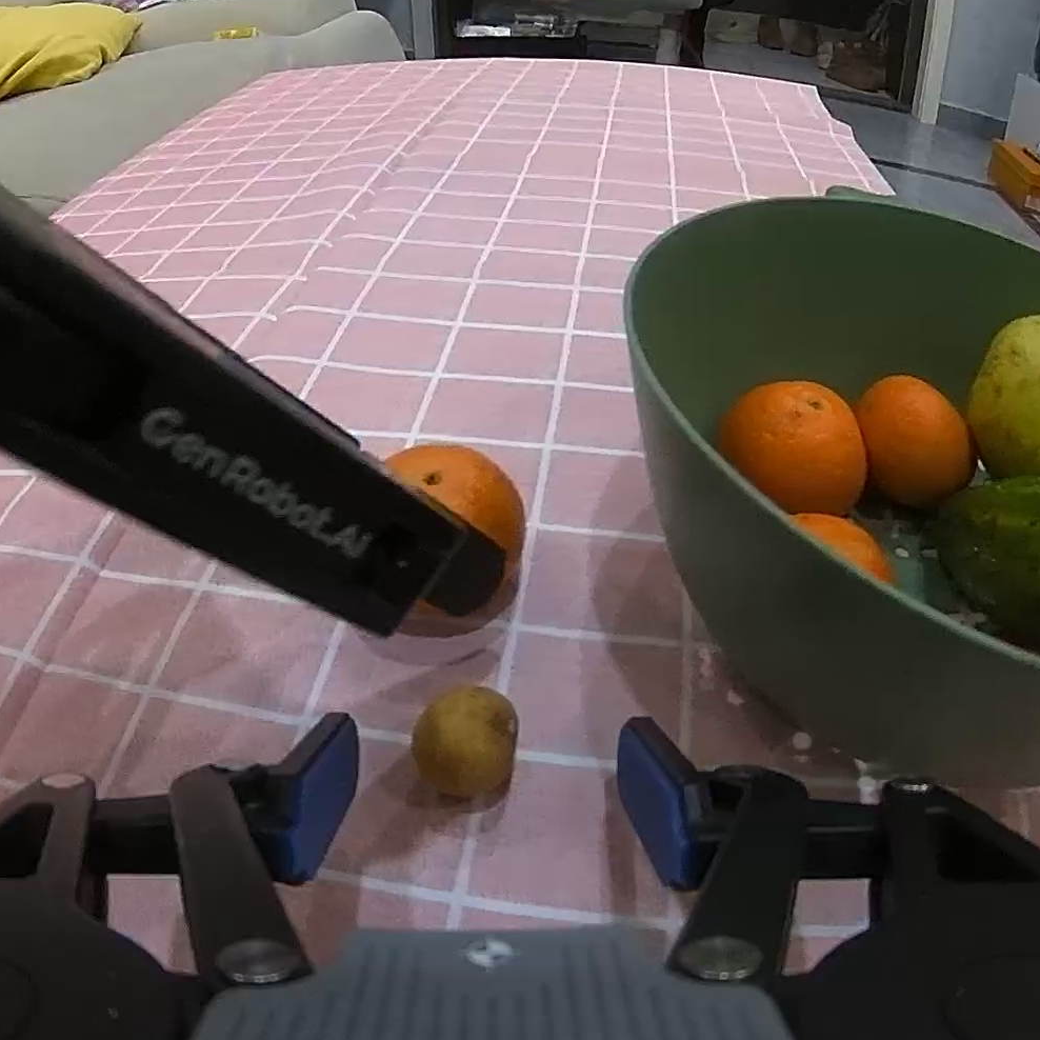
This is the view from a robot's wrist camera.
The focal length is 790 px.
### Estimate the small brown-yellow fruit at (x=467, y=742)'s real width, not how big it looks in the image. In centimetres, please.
2.3 centimetres

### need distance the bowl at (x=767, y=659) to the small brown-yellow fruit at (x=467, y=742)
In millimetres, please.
64 millimetres

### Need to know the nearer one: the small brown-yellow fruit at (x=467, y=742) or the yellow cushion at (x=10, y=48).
The small brown-yellow fruit

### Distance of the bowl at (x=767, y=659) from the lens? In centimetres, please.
15.2 centimetres

